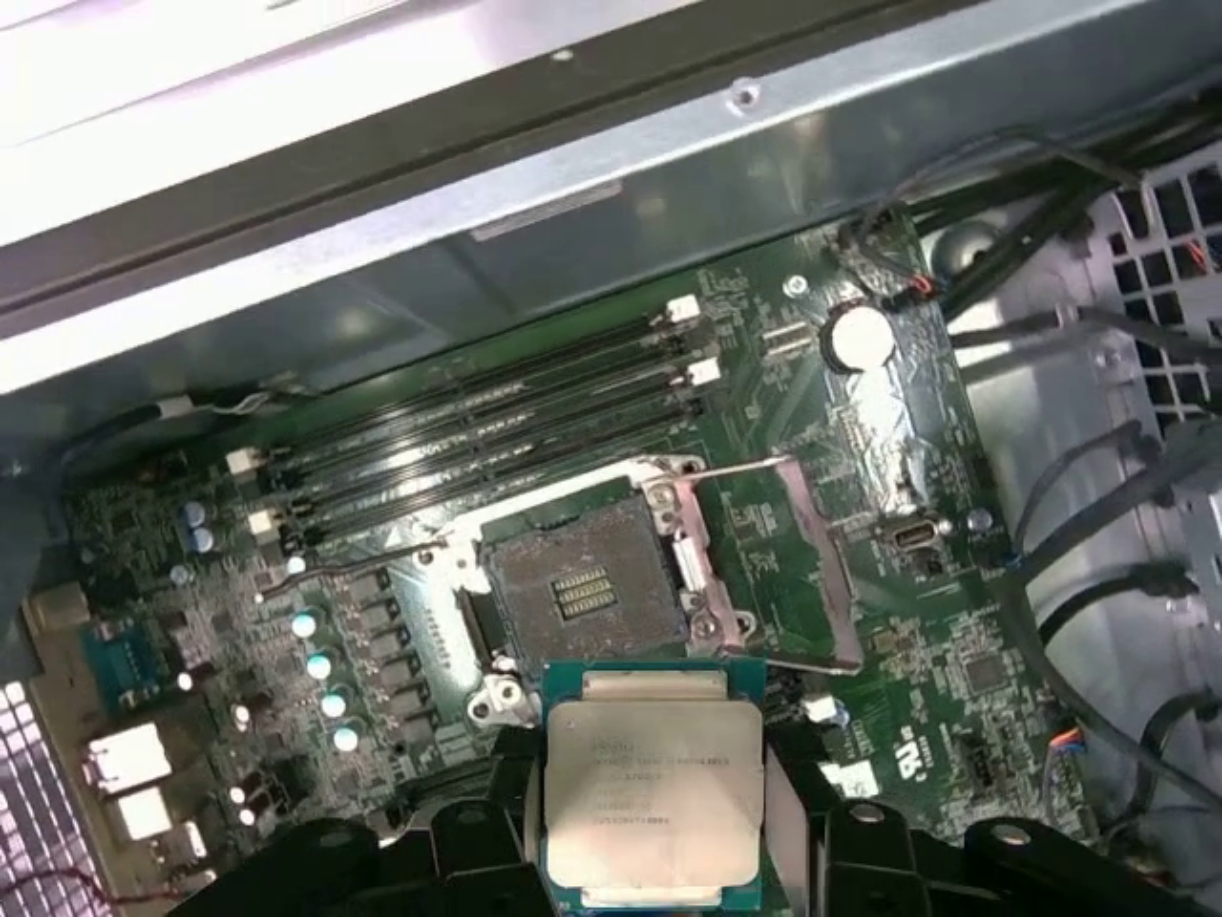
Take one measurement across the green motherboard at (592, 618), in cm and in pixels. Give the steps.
Real size ≈ 28.5 cm
Opposite edges: (210, 728), (997, 503)
Size in the image = √((997 - 210)² + (728 - 503)²) = 819 px
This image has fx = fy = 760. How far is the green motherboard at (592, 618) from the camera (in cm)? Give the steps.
Distance = focal length · real size / size in the image = 760 · 28.5 / 819 = 26.4 cm
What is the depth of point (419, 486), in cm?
25.7
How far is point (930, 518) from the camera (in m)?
0.248
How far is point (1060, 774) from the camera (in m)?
0.264
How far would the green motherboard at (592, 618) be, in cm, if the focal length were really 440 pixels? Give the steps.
Distance = focal length · real size / size in the image = 440 · 28.5 / 819 = 15.3 cm
